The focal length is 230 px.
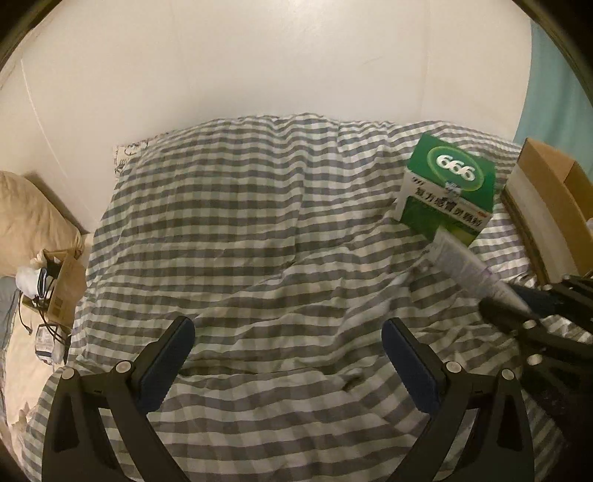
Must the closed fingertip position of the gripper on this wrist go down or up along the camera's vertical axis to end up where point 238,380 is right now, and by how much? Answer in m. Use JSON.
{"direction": "down", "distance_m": 0.046}

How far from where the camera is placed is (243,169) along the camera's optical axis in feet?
0.731

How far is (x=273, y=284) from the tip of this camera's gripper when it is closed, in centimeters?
5.6

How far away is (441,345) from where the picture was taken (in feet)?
0.420

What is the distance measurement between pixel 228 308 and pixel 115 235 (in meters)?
0.162

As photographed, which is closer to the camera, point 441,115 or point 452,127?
point 452,127

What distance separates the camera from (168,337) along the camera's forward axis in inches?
3.24

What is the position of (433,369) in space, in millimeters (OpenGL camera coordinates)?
(51, -41, -63)

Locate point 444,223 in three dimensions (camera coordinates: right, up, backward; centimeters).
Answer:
(13.5, 2.8, -16.8)

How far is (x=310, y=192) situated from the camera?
0.230 meters

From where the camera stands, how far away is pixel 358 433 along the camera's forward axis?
0.090 m

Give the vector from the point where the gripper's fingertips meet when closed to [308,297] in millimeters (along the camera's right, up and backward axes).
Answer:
(13, 2, -45)

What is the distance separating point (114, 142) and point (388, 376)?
1.585ft

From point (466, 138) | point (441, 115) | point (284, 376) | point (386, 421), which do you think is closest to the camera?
point (386, 421)

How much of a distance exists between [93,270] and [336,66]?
16.10 inches

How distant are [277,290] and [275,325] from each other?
29 mm

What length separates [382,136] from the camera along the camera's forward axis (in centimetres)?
25.1

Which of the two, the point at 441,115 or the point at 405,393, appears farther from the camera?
the point at 441,115

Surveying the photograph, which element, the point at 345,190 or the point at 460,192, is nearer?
the point at 460,192

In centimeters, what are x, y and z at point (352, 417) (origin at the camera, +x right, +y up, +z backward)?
(3.3, -8.8, -9.8)

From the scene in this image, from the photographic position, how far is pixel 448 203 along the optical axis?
149 mm

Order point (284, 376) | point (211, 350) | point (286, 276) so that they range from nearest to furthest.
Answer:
point (284, 376) → point (211, 350) → point (286, 276)

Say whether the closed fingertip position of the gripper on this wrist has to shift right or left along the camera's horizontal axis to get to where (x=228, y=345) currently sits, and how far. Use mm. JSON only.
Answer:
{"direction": "left", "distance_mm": 45}

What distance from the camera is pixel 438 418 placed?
0.042 m

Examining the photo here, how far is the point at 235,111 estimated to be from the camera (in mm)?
283

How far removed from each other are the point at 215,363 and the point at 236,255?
9.7 cm

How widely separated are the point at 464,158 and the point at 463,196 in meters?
0.049
